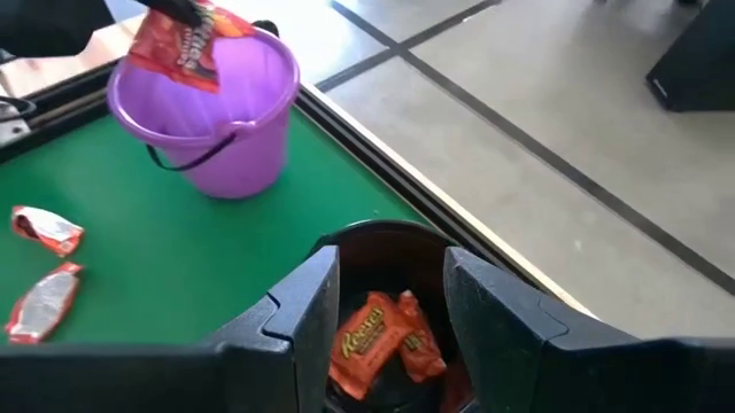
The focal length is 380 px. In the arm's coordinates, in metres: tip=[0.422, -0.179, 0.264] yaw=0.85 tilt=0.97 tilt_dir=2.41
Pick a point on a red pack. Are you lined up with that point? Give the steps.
Red pack: pixel (172, 49)
Where the gripper would land if lowered vertically: (373, 397)
Gap right in the picture ≈ -0.164 m
Gap up in the picture ≈ 0.221 m
Picture right, in the arm's axes = (cos(yaw), sin(yaw)) = (cos(0.85), sin(0.85)) = (0.660, 0.751)
Picture up, in the arm's axes = (-sin(yaw), cos(yaw)) = (-0.751, 0.660)
Move = gap right × picture right + gap up × picture up = -0.164 × (0.660, 0.751) + 0.221 × (-0.751, 0.660) = (-0.274, 0.023) m
New position = tip + move = (0.422, -0.179) + (-0.274, 0.023) = (0.148, -0.156) m
Length of the move = √((-0.274)² + 0.023²) = 0.275 m
Lined up (within 0.02 m)? 0.275 ≥ 0.02, so no
